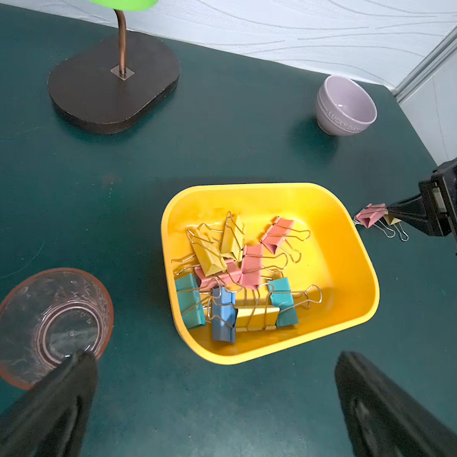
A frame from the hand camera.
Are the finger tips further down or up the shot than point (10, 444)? up
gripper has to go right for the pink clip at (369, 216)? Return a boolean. true
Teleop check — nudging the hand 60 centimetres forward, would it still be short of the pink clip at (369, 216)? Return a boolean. false
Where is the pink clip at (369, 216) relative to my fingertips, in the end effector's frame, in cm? right: 24.7 centimetres, down: 9.2 centimetres, forward: 30.9 centimetres
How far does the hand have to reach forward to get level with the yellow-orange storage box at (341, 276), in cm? 20.6 centimetres
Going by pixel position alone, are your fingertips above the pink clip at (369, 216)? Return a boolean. false
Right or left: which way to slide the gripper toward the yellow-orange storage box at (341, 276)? right
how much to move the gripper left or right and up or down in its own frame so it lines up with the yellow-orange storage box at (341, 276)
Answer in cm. right: 16.4 centimetres, down: 12.4 centimetres
